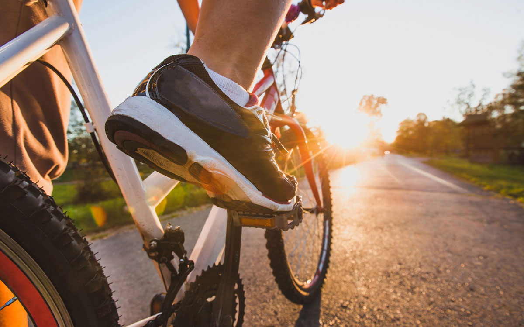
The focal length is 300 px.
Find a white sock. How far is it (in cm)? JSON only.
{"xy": [229, 87], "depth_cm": 40.4}
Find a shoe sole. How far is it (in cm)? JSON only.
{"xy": [182, 156], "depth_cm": 35.0}
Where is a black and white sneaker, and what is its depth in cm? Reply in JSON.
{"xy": [201, 138], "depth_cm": 38.2}
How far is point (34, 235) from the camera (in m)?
0.344
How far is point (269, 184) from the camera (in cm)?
44.0
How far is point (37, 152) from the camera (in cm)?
47.3
